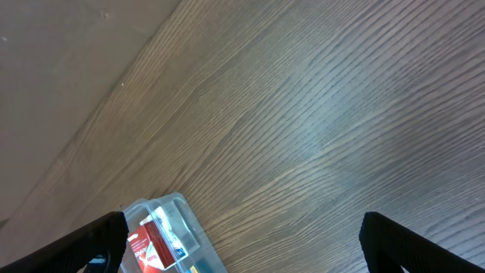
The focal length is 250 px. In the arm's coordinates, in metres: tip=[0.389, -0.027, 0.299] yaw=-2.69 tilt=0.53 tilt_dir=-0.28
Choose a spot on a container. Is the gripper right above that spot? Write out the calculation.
Container: pixel (162, 222)
Spot straight below the gripper: (322, 144)
Offset right in the picture ≈ -0.251 m
Offset up in the picture ≈ -0.142 m
Picture right, in the arm's axes = (cos(yaw), sin(yaw)) = (cos(-2.69), sin(-2.69)) = (-0.900, -0.436)
Picture up, in the arm's axes = (-sin(yaw), cos(yaw)) = (0.436, -0.900)
Move = offset right · picture right + offset up · picture up = -0.251 · (-0.900, -0.436) + (-0.142) · (0.436, -0.900) = (0.164, 0.237) m
New position = tip + move = (0.389, -0.027) + (0.164, 0.237) = (0.553, 0.210) m
Distance to move = √(0.164² + 0.237²) = 0.288 m
Lined up (within 0.02 m)? 0.288 ≥ 0.02, so no
